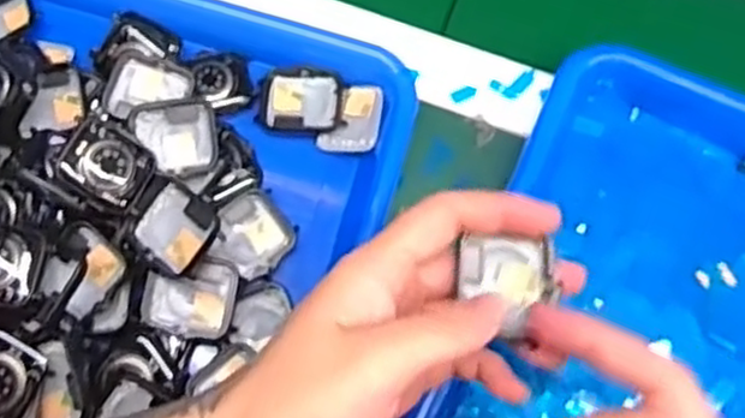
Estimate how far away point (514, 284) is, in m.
0.32
